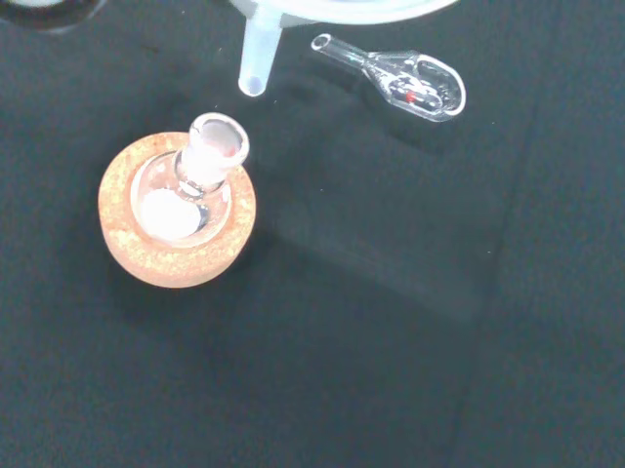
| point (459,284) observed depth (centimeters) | 37.5 |
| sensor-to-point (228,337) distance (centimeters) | 32.4 |
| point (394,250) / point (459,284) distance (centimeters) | 4.7 |
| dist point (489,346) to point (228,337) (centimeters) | 16.1 |
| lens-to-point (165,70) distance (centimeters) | 35.8 |
